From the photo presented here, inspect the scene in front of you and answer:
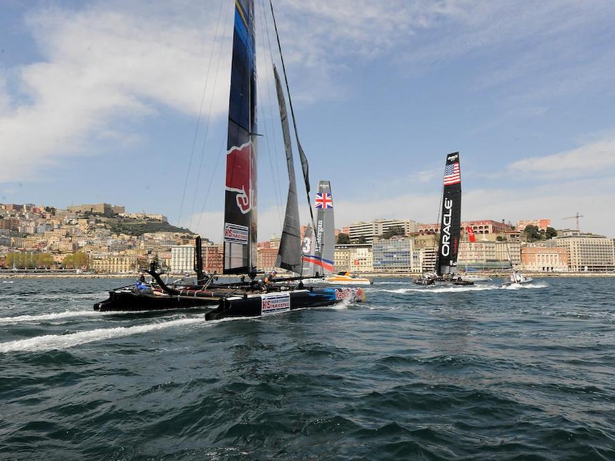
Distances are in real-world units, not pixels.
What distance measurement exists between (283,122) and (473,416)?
63.4ft

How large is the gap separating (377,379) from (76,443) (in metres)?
4.88

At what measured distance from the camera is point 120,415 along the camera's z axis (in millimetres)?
5904

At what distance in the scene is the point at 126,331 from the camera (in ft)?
42.1

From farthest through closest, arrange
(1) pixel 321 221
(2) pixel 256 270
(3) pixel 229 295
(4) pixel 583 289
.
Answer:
(4) pixel 583 289
(1) pixel 321 221
(2) pixel 256 270
(3) pixel 229 295

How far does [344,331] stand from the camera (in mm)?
13722

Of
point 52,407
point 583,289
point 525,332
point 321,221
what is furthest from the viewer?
point 583,289

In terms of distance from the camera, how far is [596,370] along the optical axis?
8685 mm

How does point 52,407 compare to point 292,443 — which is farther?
point 52,407

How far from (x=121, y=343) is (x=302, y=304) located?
9.48m

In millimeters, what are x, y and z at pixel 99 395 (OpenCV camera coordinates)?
(-3176, 2527, 6827)

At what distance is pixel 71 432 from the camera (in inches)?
209

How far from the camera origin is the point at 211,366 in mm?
8867

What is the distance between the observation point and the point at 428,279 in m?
47.9

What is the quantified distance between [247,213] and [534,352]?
12377 mm

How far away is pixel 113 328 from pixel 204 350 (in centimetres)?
465

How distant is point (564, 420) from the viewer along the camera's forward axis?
19.0 ft

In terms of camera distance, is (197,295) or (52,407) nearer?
(52,407)

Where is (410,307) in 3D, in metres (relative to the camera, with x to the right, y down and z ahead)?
(5.30, 3.98, 23.16)

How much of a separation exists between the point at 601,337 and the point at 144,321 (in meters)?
14.5

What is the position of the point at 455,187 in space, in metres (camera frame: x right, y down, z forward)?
(15.14, -4.34, 45.94)

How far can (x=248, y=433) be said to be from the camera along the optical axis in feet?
17.8

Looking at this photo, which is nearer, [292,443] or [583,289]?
[292,443]
